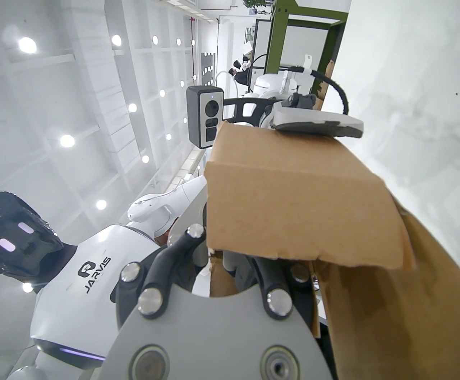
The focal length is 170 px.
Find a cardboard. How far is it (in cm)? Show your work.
Pixel: (294, 197)
Endpoints: (207, 184), (398, 211)
Apparent span = √((398 - 207)² + (211 - 184)²) = 193 px
True span ≈ 7.3 cm
Distance from the camera = focal length · true span / apparent span = 170 · 7.3 / 193 = 6.4 cm
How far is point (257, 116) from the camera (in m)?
0.241
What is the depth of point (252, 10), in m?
4.591
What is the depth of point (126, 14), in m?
3.488
